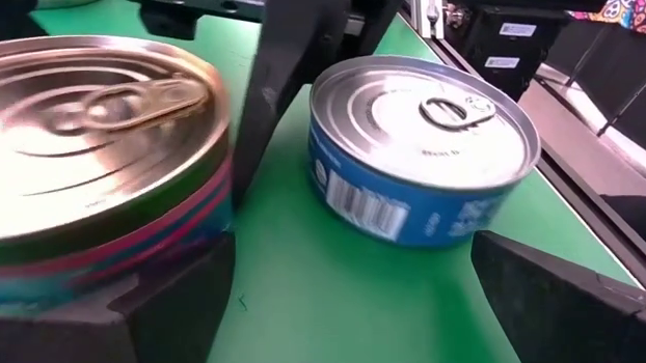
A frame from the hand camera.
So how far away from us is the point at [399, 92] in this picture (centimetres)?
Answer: about 12.8 centimetres
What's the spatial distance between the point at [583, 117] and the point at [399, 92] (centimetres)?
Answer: about 234.2 centimetres
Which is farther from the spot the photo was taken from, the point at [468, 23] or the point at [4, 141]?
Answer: the point at [468, 23]
